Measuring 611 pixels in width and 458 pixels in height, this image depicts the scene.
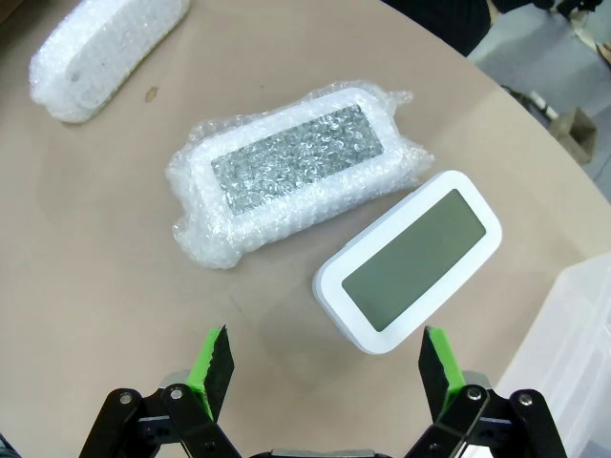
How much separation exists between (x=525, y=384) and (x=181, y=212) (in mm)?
298

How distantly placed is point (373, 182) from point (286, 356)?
0.453ft

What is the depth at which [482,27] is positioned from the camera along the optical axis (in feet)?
1.329

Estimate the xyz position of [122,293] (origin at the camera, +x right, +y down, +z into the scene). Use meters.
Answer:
(-0.141, 0.044, 0.238)

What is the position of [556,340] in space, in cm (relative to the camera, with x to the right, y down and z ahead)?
(19.2, 8.0, 20.8)

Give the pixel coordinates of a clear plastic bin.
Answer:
[573, 354]

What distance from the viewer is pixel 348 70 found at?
28.9 centimetres

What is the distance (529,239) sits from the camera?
0.924ft

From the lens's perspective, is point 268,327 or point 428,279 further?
point 268,327

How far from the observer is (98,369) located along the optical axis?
226 millimetres

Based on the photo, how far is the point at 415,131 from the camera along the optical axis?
0.935 feet

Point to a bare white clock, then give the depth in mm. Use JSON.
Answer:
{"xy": [410, 272], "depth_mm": 215}

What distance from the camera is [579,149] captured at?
47.15 inches

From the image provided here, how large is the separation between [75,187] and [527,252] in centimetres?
40.9

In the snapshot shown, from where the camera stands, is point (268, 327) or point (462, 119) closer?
point (268, 327)

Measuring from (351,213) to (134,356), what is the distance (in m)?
0.203

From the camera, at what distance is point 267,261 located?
0.253 m

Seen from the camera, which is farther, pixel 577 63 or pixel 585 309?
pixel 577 63

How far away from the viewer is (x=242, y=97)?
0.274 meters
